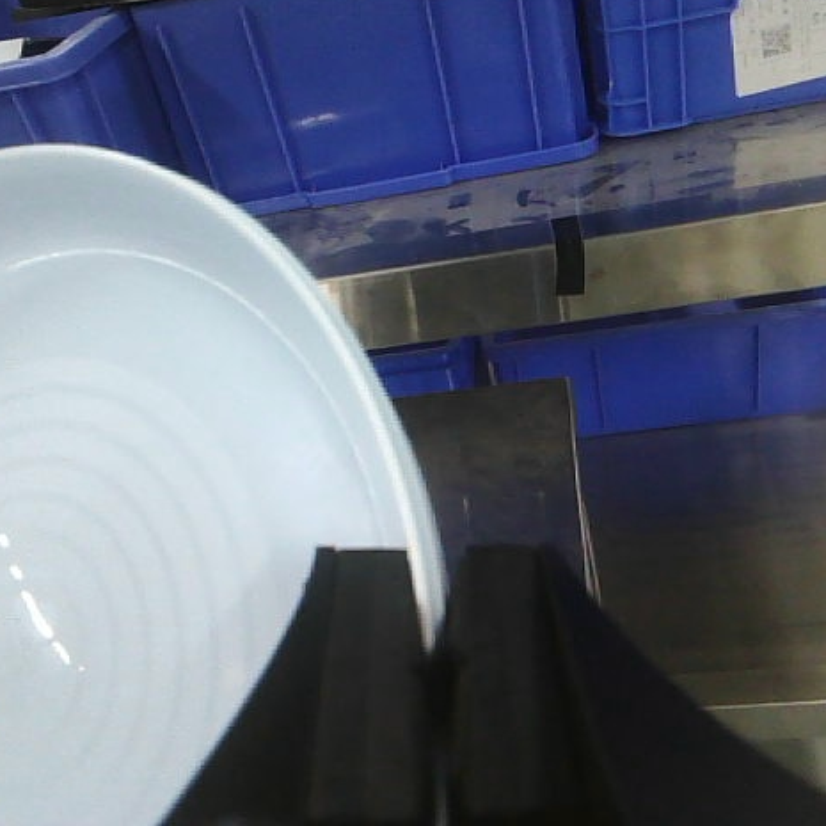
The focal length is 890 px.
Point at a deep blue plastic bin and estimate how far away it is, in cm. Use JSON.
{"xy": [315, 89], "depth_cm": 66.5}
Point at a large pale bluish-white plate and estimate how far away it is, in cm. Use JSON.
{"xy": [125, 416], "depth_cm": 15.9}
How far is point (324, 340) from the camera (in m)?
0.13
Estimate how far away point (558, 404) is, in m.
0.55
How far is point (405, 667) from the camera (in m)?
0.09
